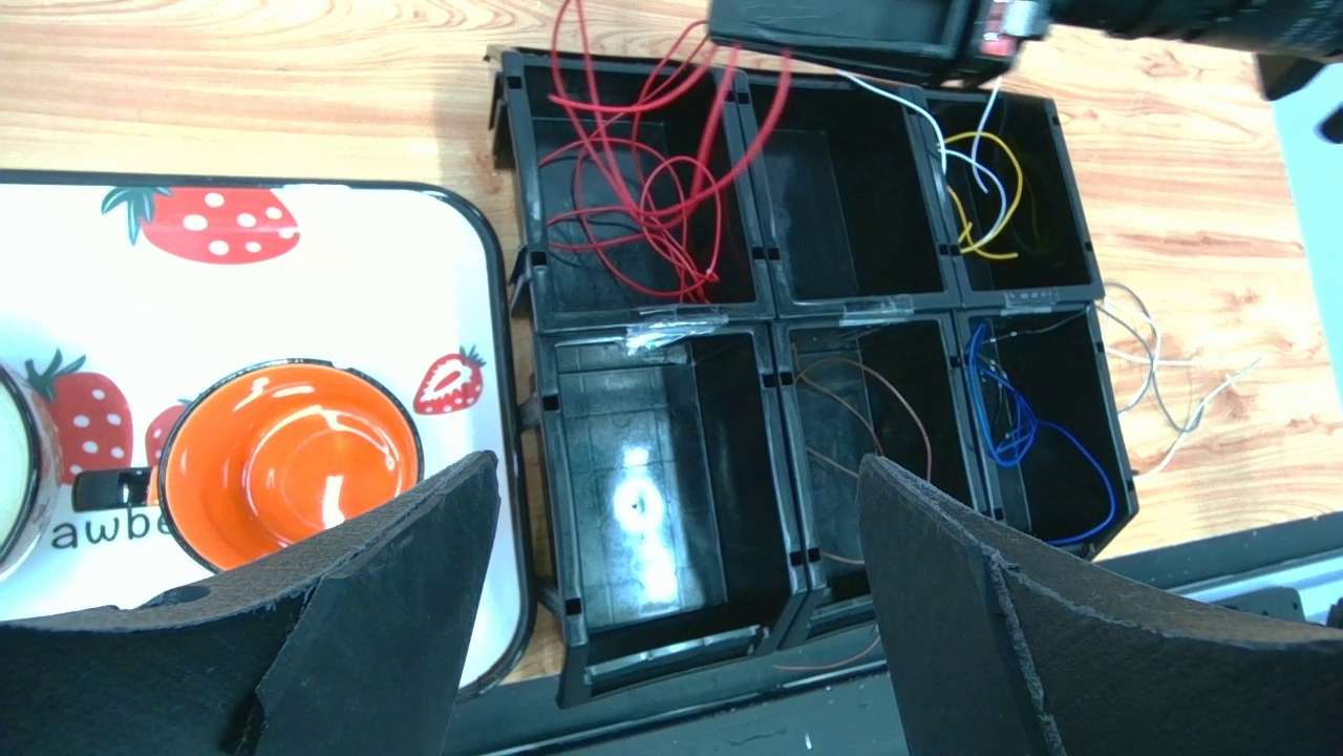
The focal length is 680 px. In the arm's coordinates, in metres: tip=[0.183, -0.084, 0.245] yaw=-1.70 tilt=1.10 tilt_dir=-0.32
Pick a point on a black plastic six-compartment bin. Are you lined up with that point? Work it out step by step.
Black plastic six-compartment bin: at (701, 505)
Spot straight below the gripper: (553, 493)
Offset right in the picture ≈ 0.101 m
Offset up in the picture ≈ -0.002 m
Picture right, in the arm's axes = (cos(yaw), sin(yaw)) = (cos(-1.70), sin(-1.70)) = (-0.129, -0.992)
Picture up, in the arm's axes = (-sin(yaw), cos(yaw)) = (0.992, -0.129)
Move = offset right × picture right + offset up × picture up = 0.101 × (-0.129, -0.992) + (-0.002) × (0.992, -0.129) = (-0.015, -0.100) m
Target = tip + move = (0.183, -0.084) + (-0.015, -0.100) = (0.168, -0.184) m
Distance to move = √((-0.015)² + (-0.100)²) = 0.101 m
Lined up (within 0.02 m)? 0.101 ≥ 0.02, so no
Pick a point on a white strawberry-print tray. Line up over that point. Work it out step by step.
White strawberry-print tray: at (179, 285)
Spot straight below the gripper: (553, 493)
Offset right in the picture ≈ -0.173 m
Offset up in the picture ≈ 0.100 m
Picture right, in the arm's axes = (cos(yaw), sin(yaw)) = (cos(-1.70), sin(-1.70)) = (-0.129, -0.992)
Picture up, in the arm's axes = (-sin(yaw), cos(yaw)) = (0.992, -0.129)
Move = offset right × picture right + offset up × picture up = -0.173 × (-0.129, -0.992) + 0.100 × (0.992, -0.129) = (0.122, 0.159) m
Target = tip + move = (0.183, -0.084) + (0.122, 0.159) = (0.305, 0.075) m
Distance to move = √(0.122² + 0.159²) = 0.200 m
Lined up before moving (within 0.02 m)? 0.200 ≥ 0.02, so no
